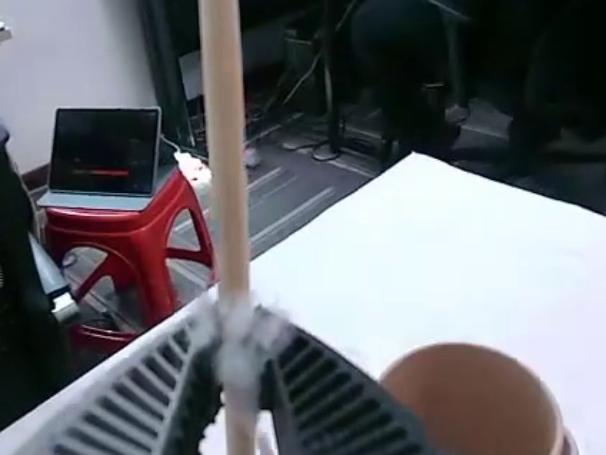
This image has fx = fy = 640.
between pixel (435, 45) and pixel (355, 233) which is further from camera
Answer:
Pixel (435, 45).
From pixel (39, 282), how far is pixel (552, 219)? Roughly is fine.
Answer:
57cm.
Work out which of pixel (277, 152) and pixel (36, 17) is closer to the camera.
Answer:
Pixel (36, 17).
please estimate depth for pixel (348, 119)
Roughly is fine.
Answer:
255cm.
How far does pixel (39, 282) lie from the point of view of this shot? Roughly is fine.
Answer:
74cm.
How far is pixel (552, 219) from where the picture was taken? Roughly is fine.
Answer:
67cm.
